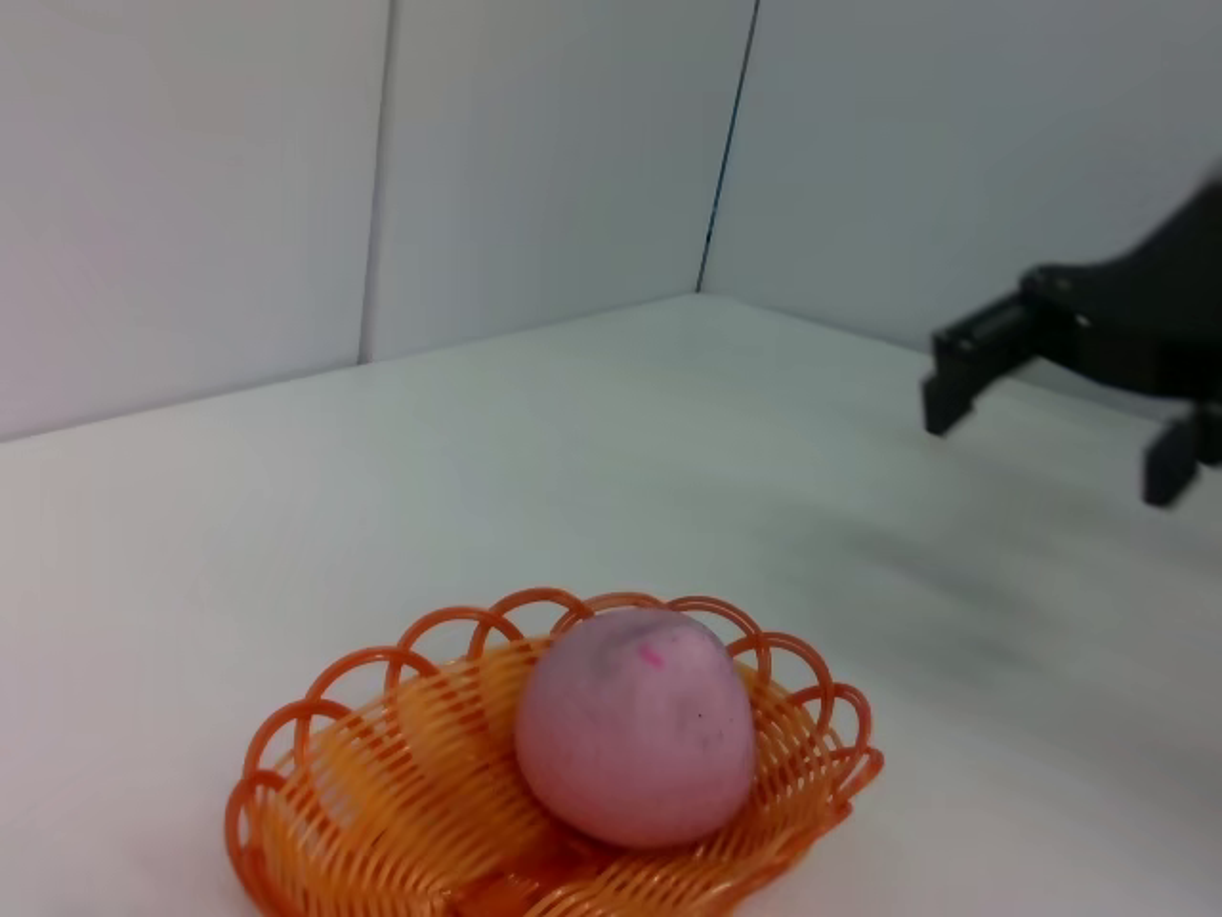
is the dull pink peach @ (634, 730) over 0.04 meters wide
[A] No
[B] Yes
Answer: B
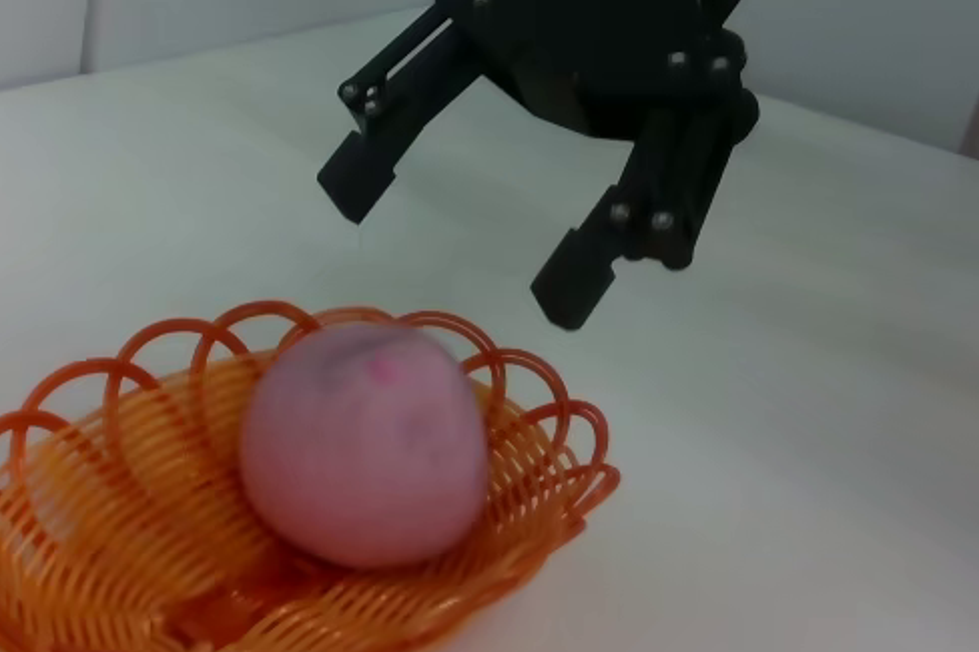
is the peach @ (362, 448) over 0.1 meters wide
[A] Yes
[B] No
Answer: B
